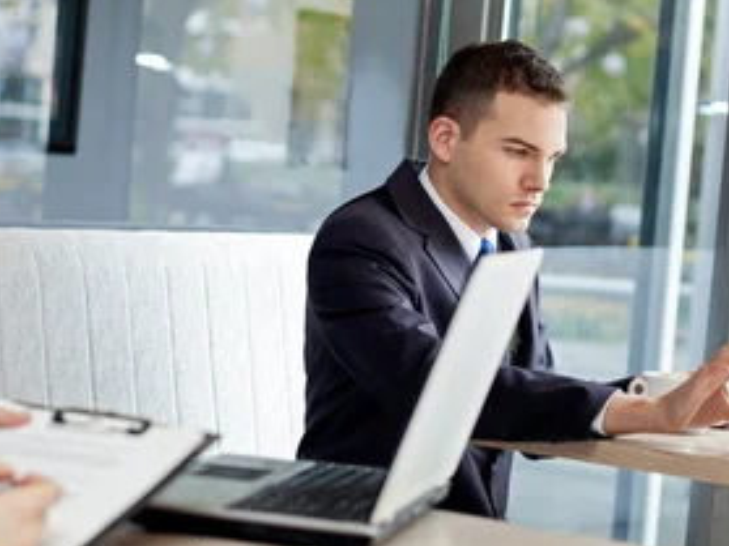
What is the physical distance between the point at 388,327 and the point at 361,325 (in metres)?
0.04

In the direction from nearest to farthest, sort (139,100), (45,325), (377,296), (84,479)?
(84,479) → (377,296) → (45,325) → (139,100)

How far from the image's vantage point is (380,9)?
4430mm

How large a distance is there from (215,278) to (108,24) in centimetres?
62

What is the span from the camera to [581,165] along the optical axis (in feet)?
14.5

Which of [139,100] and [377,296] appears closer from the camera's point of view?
[377,296]

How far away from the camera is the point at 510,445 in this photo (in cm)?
266

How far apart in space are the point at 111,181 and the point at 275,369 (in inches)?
20.6

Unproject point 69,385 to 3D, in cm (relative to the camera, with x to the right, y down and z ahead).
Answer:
(-47, 18, 320)

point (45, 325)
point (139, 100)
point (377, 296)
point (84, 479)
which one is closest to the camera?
point (84, 479)

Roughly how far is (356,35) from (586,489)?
3.67 feet

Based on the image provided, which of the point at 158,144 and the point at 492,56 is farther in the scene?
the point at 158,144

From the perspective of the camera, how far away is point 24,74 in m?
3.65

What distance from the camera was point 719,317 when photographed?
4.10 m

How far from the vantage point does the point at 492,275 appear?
1746 mm

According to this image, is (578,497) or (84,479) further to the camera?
(578,497)

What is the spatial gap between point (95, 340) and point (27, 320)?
14cm

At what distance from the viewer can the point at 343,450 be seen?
2.73 metres

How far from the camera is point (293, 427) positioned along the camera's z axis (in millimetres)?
3681

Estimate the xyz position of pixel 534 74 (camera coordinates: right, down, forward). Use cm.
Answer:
(25, -29, 293)

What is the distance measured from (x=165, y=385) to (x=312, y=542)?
1686 mm

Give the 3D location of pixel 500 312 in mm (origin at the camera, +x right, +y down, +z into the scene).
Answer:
(123, 36, 1827)

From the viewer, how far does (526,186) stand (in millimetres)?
2891
